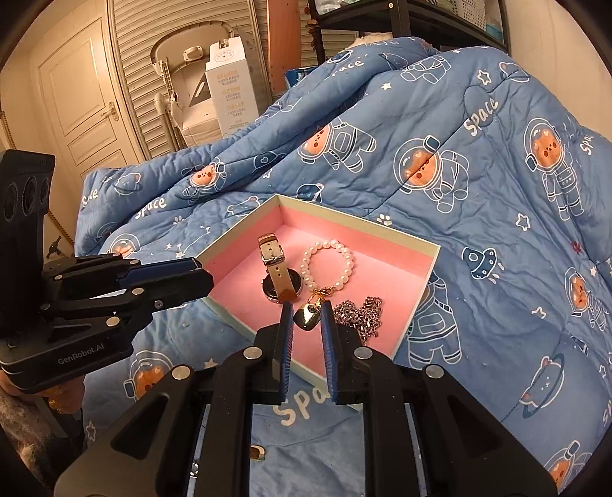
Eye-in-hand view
How far do you reckon the surface at [313, 333] is from the surface at [321, 390]?
1) 1.1 inches 2) 2.1 inches
=> 2
Is the camera more than 4.1 inches away from the surface at [313, 333]?
1) Yes 2) No
=> 1
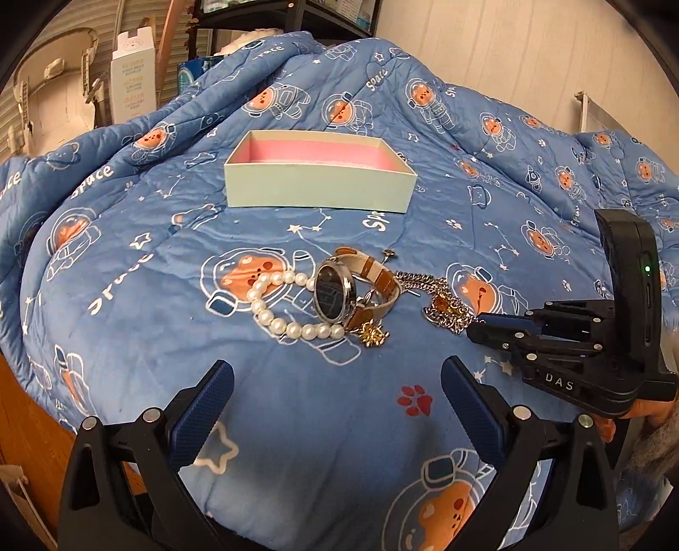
How far do you reckon the surface at [343, 460] is from the surface at [293, 385]?
1) 1.1 inches 2) 1.9 inches
=> 2
Is the camera more than 10 inches away from the surface at [184, 349]?
1) Yes 2) No
=> 2
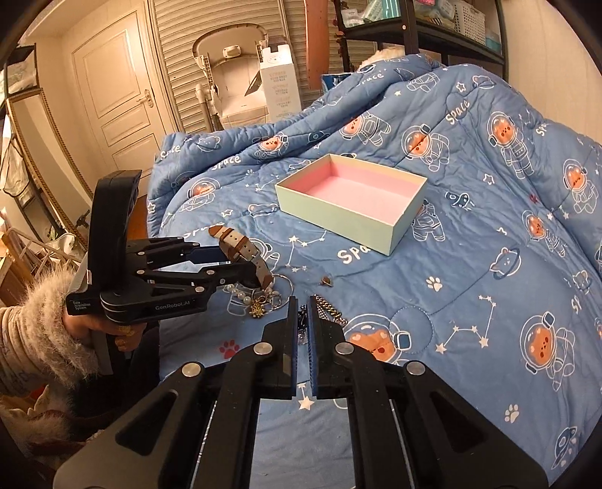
How far do you reckon the surface at [284, 199] is from the surface at [224, 88]?
1) 94.8 inches 2) 53.2 inches
=> 2
Is the camera more than 8 inches away from the surface at [301, 187]?
1) No 2) Yes
=> 2
